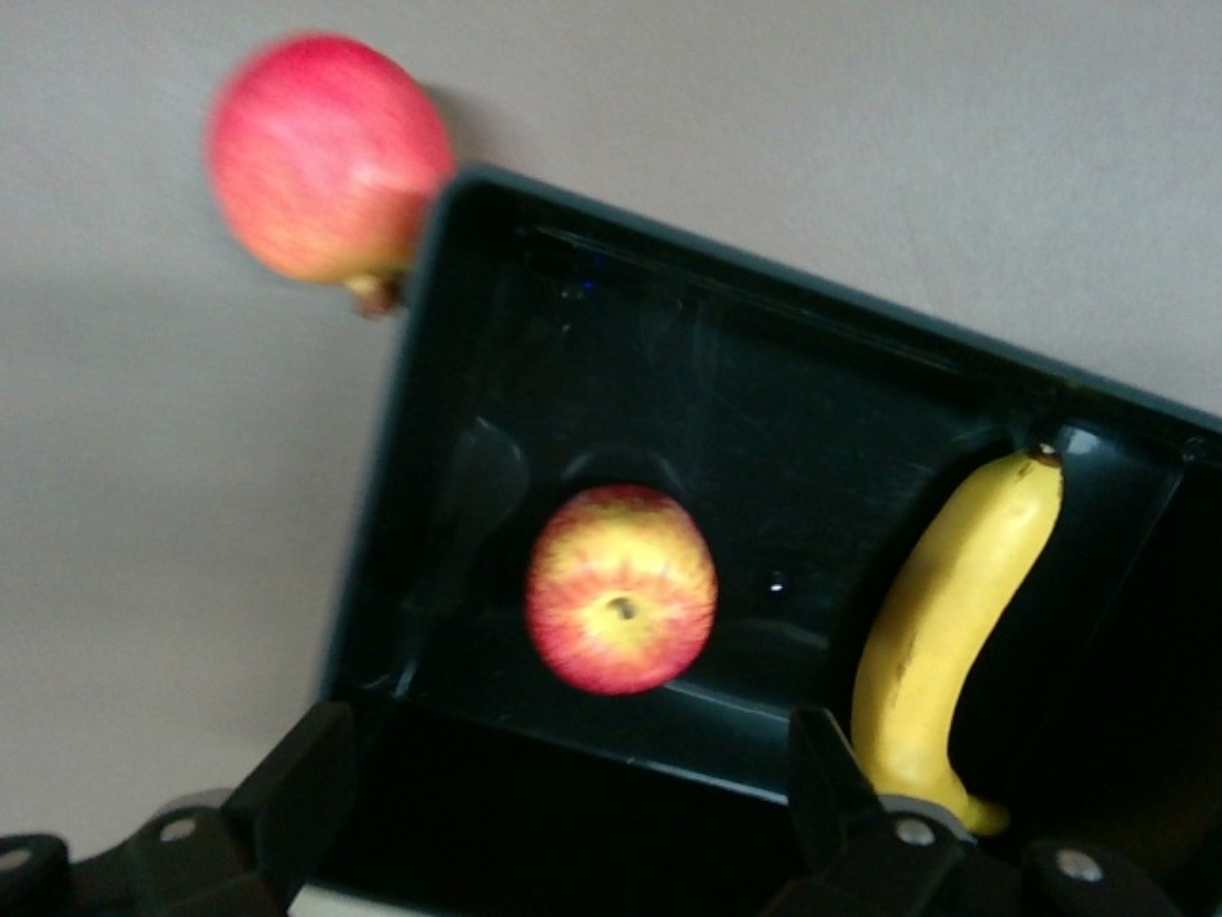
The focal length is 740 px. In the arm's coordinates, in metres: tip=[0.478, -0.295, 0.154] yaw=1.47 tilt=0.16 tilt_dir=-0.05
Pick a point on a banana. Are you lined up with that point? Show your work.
Banana: at (982, 543)
Spot straight below the gripper: (584, 582)
Error right in the picture: about 0.153 m
Error up in the picture: about -0.002 m
Picture right, in the arm's axes = (cos(yaw), sin(yaw)) = (cos(1.47), sin(1.47)) = (0.101, 0.995)
Picture up, in the arm's axes = (-sin(yaw), cos(yaw)) = (-0.995, 0.101)
Move = error right * picture right + error up * picture up = 0.153 * (0.101, 0.995) + (-0.002) * (-0.995, 0.101) = (0.017, 0.152) m
New position = tip + move = (0.478, -0.295) + (0.017, 0.152) = (0.495, -0.143) m
Length of the move = sqrt(0.017^2 + 0.152^2) = 0.153 m
Lined up (within 0.02 m)? 0.153 >= 0.02, so no
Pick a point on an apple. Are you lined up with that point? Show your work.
Apple: at (621, 577)
Spot straight below the gripper: (584, 582)
Error right in the picture: about 0.012 m
Error up in the picture: about 0.002 m
Picture right, in the arm's axes = (cos(yaw), sin(yaw)) = (cos(1.47), sin(1.47)) = (0.101, 0.995)
Picture up, in the arm's axes = (-sin(yaw), cos(yaw)) = (-0.995, 0.101)
Move = error right * picture right + error up * picture up = 0.012 * (0.101, 0.995) + 0.002 * (-0.995, 0.101) = (-0.001, 0.012) m
New position = tip + move = (0.478, -0.295) + (-0.001, 0.012) = (0.477, -0.283) m
Length of the move = sqrt((-0.001)^2 + 0.012^2) = 0.012 m
Lined up (within 0.02 m)? 0.012 < 0.02, so yes
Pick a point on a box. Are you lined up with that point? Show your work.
Box: at (587, 342)
Spot straight below the gripper: (584, 582)
Error right in the picture: about 0.001 m
Error up in the picture: about 0.077 m
Picture right, in the arm's axes = (cos(yaw), sin(yaw)) = (cos(1.47), sin(1.47)) = (0.101, 0.995)
Picture up, in the arm's axes = (-sin(yaw), cos(yaw)) = (-0.995, 0.101)
Move = error right * picture right + error up * picture up = 0.001 * (0.101, 0.995) + 0.077 * (-0.995, 0.101) = (-0.077, 0.009) m
New position = tip + move = (0.478, -0.295) + (-0.077, 0.009) = (0.401, -0.286) m
Length of the move = sqrt((-0.077)^2 + 0.009^2) = 0.078 m
Lined up (within 0.02 m)? 0.078 >= 0.02, so no
